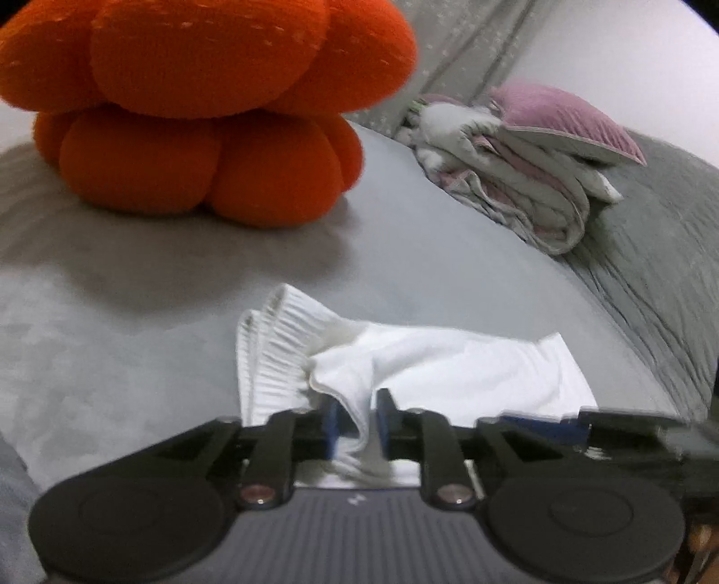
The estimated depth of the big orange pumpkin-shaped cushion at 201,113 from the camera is 15 centimeters.
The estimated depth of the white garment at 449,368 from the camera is 20 centimeters.
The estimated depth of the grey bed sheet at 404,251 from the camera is 39 centimeters.
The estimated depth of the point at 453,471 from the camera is 7 centimeters.
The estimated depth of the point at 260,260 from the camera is 23 centimeters.
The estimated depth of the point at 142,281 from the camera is 15 centimeters.
